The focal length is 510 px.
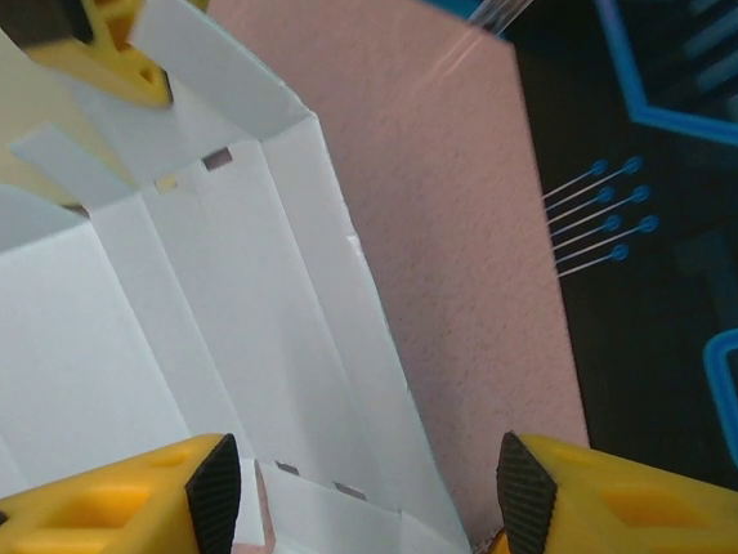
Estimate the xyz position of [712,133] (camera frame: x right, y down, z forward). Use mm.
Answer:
(343, -143, 500)

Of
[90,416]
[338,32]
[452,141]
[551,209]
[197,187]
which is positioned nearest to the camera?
[197,187]

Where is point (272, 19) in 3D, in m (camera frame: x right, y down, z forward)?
(-0.103, -0.274, 0.530)

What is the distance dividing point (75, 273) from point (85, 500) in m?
0.22

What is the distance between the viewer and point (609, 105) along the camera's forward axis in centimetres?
60.5

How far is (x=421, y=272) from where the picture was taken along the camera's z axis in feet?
1.71

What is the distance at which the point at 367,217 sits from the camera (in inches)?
20.06

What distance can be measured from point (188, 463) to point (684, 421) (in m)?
0.54

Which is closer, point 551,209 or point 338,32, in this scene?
point 338,32

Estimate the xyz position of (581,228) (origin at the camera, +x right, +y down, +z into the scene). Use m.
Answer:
(0.259, -0.059, 0.615)

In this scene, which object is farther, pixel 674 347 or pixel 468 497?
pixel 674 347

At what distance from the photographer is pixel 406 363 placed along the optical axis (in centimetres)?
47.7

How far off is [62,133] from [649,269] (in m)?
0.54

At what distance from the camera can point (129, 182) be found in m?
0.22

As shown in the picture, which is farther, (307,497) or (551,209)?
(551,209)

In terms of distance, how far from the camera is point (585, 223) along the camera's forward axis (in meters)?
0.61

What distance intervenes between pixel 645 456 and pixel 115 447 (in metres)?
0.50

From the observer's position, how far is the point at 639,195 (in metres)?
0.56

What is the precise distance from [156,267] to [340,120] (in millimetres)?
343

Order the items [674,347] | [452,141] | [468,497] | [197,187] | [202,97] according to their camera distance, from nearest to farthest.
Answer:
[202,97] → [197,187] → [468,497] → [674,347] → [452,141]

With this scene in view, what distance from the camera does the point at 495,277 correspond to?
22.67 inches

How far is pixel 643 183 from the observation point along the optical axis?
55.6 cm

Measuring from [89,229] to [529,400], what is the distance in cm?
45.6
